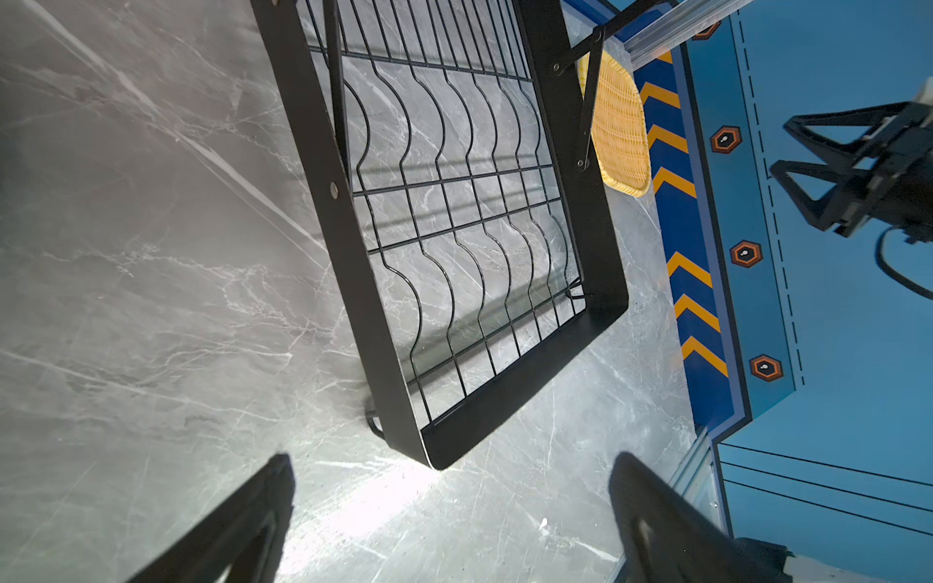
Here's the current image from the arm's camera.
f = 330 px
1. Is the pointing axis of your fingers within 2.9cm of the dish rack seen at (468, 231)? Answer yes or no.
yes
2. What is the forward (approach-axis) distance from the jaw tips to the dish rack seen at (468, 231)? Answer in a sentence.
In the gripper's forward direction, the gap from the tips to the dish rack seen at (468, 231) measures 23.0cm.
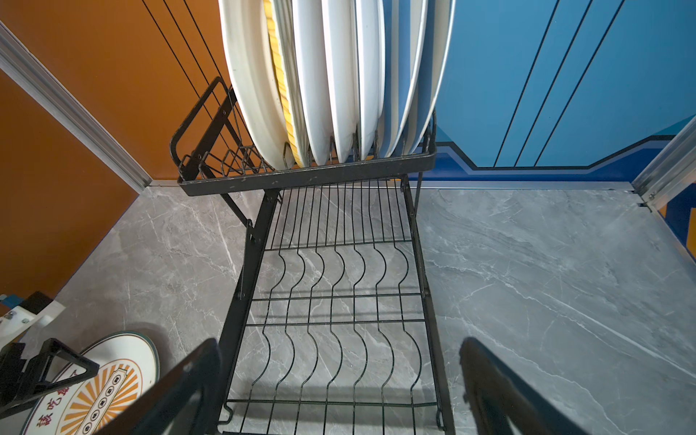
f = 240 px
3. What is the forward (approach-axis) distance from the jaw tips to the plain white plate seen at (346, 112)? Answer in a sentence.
In the gripper's forward direction, the gap from the tips to the plain white plate seen at (346, 112) measures 15.7cm.
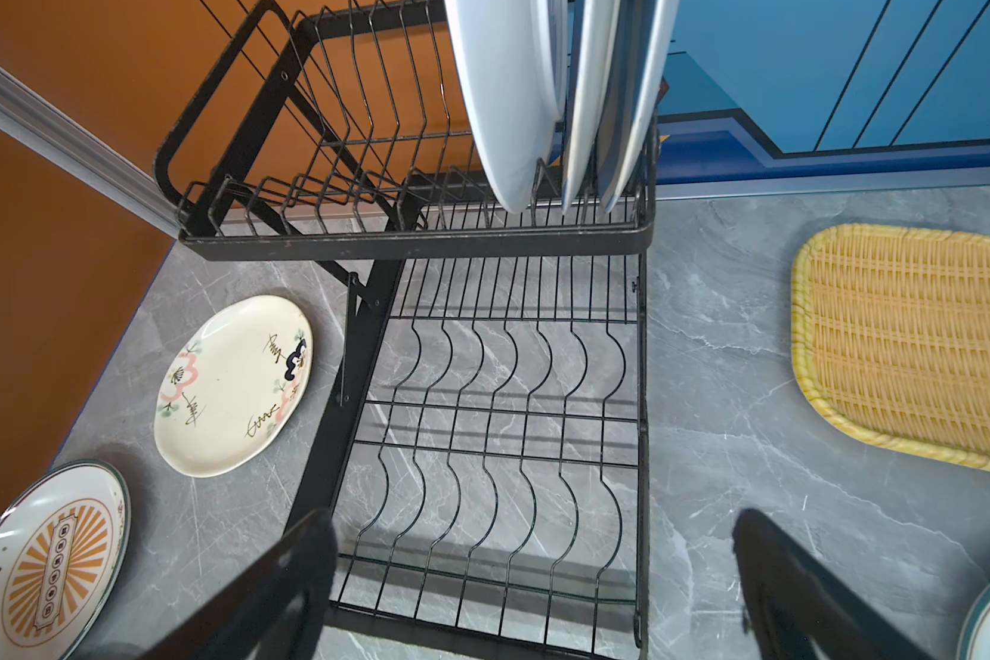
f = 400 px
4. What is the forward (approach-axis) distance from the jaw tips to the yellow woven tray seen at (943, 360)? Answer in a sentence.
In the gripper's forward direction, the gap from the tips to the yellow woven tray seen at (943, 360) measures 22.9cm.
